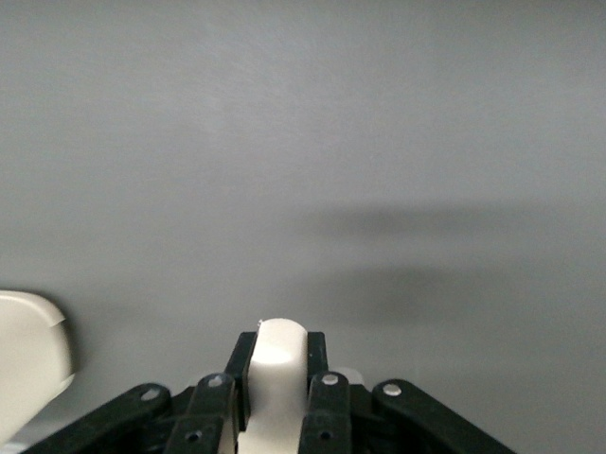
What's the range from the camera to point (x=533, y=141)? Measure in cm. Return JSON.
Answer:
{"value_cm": 35.9}
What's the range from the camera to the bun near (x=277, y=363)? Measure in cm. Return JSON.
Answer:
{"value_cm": 13.5}
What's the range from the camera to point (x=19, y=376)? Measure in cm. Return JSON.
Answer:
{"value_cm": 35.8}
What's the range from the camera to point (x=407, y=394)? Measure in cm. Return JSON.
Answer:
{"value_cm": 10.8}
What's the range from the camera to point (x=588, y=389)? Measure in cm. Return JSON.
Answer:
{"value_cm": 42.1}
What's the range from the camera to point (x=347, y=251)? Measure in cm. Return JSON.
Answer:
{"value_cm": 39.3}
